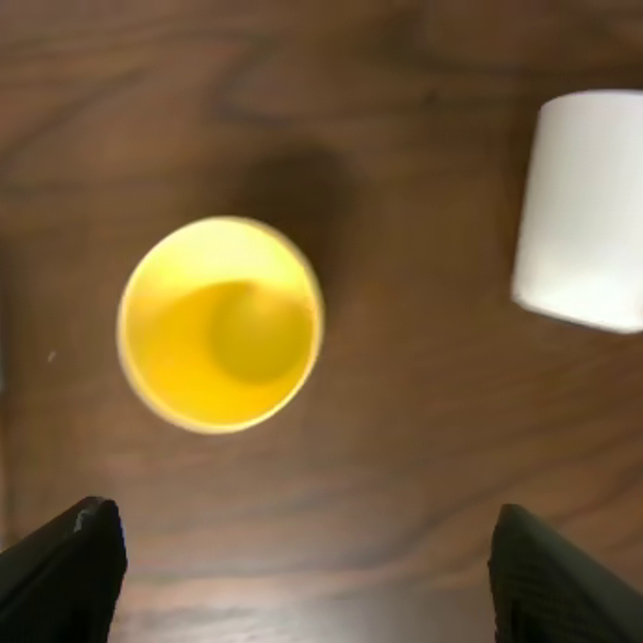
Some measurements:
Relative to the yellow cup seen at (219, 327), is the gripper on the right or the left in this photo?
right
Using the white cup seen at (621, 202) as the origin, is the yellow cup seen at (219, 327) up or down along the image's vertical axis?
down
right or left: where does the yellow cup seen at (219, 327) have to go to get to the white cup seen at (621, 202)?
right
